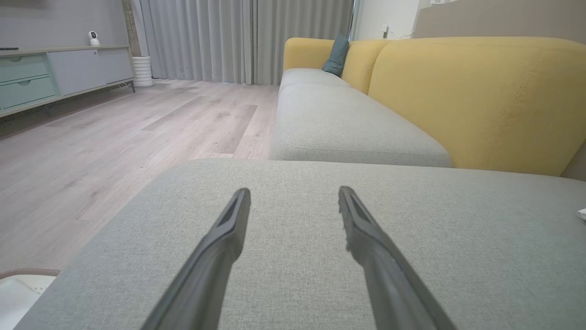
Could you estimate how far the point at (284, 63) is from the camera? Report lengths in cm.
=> Roughly 276.2 cm
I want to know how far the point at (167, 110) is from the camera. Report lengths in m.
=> Roughly 2.034 m
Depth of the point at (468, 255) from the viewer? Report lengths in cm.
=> Roughly 26.7 cm
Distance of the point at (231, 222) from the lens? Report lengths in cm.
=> Roughly 8.2 cm
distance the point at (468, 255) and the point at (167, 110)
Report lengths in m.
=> Roughly 2.340 m
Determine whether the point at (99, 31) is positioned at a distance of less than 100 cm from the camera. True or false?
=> False
